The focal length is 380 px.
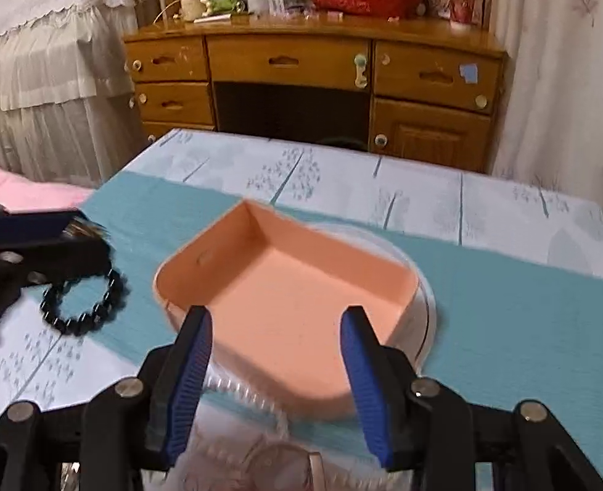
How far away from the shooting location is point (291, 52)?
93.1 centimetres

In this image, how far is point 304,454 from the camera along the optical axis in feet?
0.73

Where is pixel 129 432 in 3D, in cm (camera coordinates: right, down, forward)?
(-3.3, 3.8, 6.3)

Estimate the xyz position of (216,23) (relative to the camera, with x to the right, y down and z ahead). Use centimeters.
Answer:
(-25.1, -67.3, 98.4)

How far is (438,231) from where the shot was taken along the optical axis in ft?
1.24

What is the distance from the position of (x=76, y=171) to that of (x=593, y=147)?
1.72 metres

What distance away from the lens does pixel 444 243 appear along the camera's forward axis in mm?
361

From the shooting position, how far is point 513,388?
0.24 metres

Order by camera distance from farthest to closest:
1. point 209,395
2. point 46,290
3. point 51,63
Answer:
point 51,63 → point 46,290 → point 209,395

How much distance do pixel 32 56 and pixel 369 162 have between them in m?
1.43

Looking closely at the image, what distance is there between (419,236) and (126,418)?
34.5 cm

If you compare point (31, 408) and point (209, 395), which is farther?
point (209, 395)

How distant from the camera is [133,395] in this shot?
0.07 metres

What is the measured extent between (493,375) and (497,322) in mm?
54

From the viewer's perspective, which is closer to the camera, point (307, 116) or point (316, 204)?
point (316, 204)

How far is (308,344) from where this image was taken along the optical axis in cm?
28.4

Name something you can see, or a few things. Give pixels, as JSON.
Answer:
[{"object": "black bead bracelet", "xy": [82, 304]}]

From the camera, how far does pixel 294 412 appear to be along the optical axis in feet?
0.78
